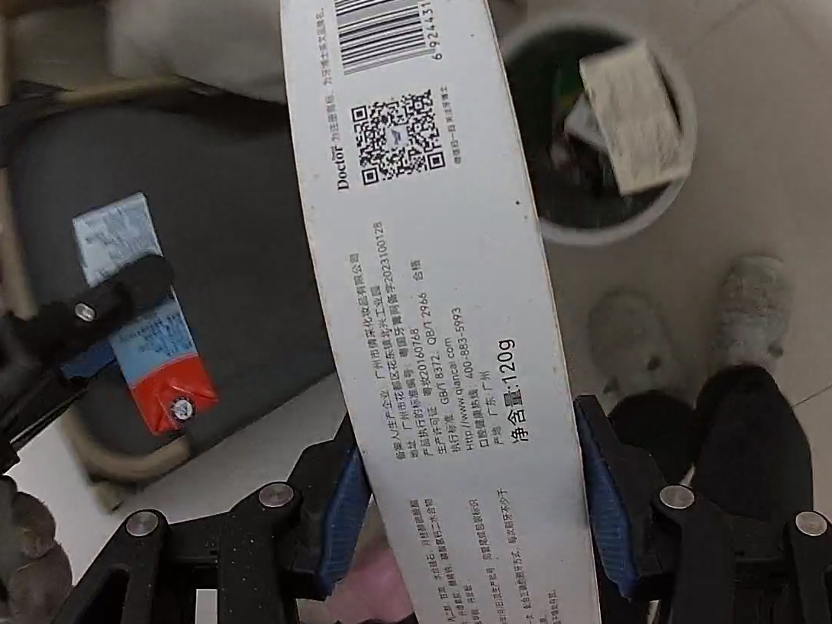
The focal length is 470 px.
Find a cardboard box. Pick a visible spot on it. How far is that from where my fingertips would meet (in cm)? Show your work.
Where the fingertips would meet: at (475, 410), depth ≈ 12.9 cm
Cardboard box: at (430, 263), depth ≈ 9.1 cm
Forward = object depth - fingertip depth = 9.1 - 12.9 = -3.8 cm
Right of the fingertips ≈ -0.9 cm
Down from the fingertips ≈ -4.0 cm
Total distance = √(forward² + right² + down²) = √((-3.8)² + (-0.9)² + (-4.0)²) = 5.6 cm
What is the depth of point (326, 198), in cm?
9.2
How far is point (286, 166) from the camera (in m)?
0.543
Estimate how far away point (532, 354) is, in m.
0.091
